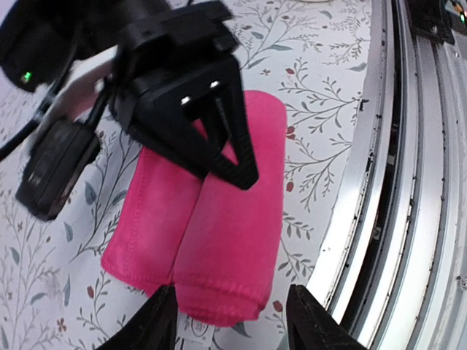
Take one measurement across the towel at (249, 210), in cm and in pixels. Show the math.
Physical span ≈ 5.2 cm
Edge pixels: (197, 202), (281, 216)
Apparent span = √((281 - 197)² + (216 - 202)²) = 85 px
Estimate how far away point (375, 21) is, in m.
0.259
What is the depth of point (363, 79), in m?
0.217
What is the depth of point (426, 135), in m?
0.176
